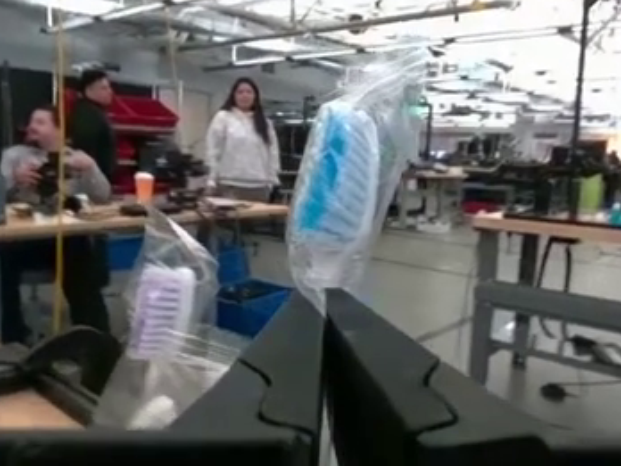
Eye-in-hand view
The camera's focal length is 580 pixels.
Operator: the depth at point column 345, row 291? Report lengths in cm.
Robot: 10.4 cm.
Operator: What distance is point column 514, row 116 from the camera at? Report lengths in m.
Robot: 5.135 m.
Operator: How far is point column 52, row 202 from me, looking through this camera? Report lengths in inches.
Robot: 89.0 in.
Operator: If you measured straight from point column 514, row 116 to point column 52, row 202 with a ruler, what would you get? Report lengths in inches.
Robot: 162.3 in.
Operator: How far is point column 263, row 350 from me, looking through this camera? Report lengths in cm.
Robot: 7.7 cm.
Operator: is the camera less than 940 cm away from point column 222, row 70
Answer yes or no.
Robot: Yes.
